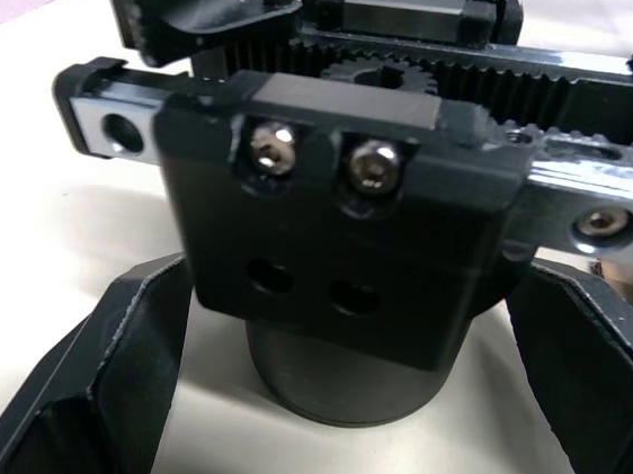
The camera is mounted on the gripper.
**what is distance of point (72, 116) to the camera
I need it in centimeters. Answer in a sentence.**
That's 6.3 cm.

**Camera-to-point (411, 70) range (centimeters)? Answer in a sentence.**
I'd say 6.3 cm.

**Camera distance of point (90, 78) (centimeters)? Answer in a sentence.**
Point (90, 78) sits about 6.3 cm away.

